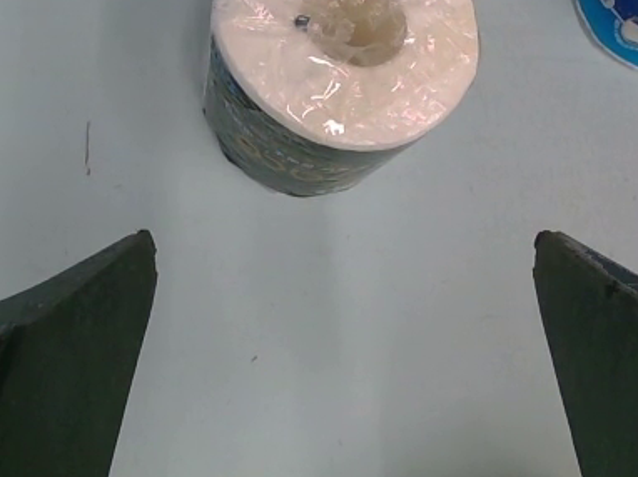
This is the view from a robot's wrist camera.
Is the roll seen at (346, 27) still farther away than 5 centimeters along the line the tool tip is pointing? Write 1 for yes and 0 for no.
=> 1
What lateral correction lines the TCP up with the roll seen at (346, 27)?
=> 0.1 centimeters right
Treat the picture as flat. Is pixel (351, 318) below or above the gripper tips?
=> below
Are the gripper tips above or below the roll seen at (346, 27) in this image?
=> below
